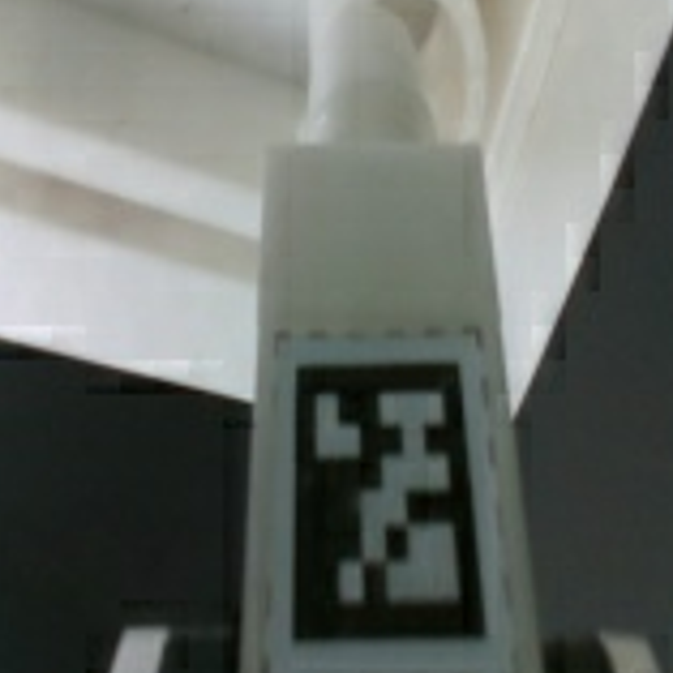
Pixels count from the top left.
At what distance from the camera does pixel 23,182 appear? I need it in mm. 132 millimetres.
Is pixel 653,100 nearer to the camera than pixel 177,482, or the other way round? Pixel 653,100.
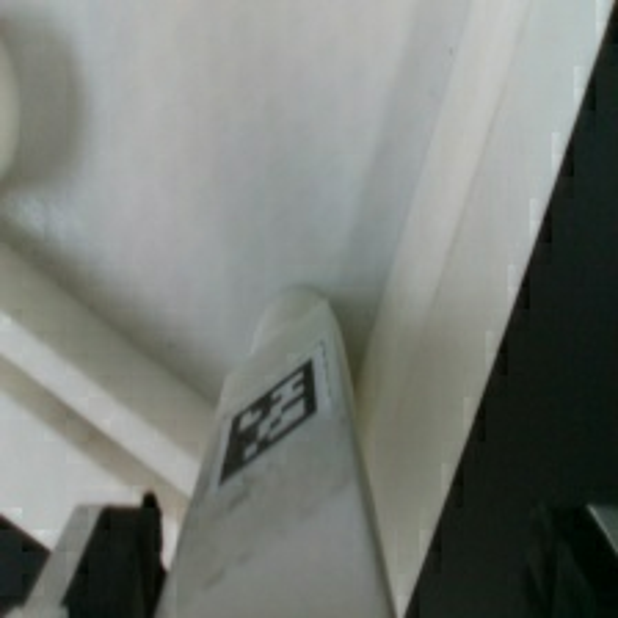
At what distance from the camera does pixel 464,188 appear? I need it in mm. 117 millimetres.
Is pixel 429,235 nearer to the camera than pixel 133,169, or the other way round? Pixel 429,235.
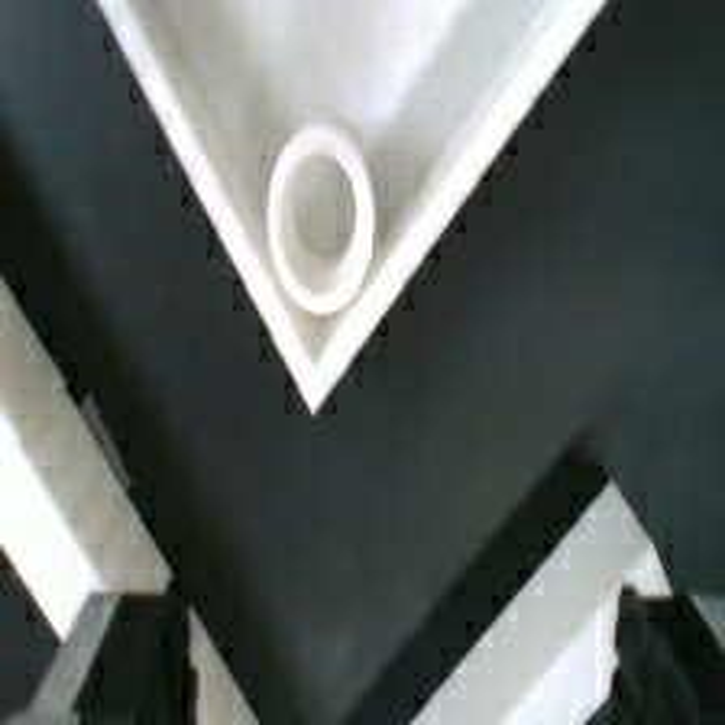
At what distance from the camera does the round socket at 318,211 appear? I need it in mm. 183 millimetres.
